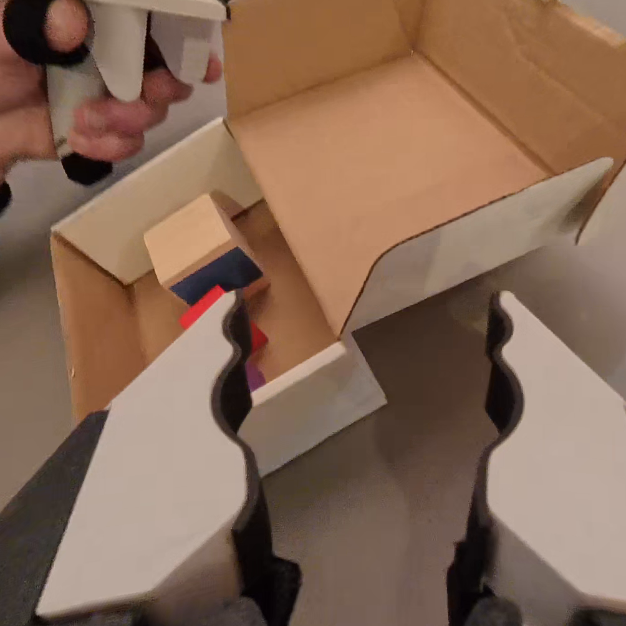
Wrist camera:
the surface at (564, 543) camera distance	0.062 metres.
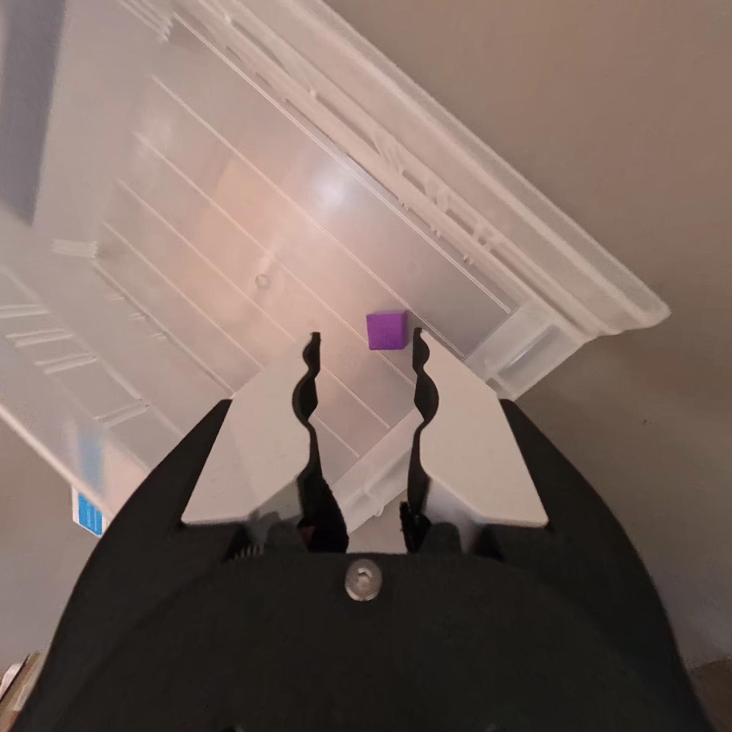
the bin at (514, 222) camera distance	0.080 metres.
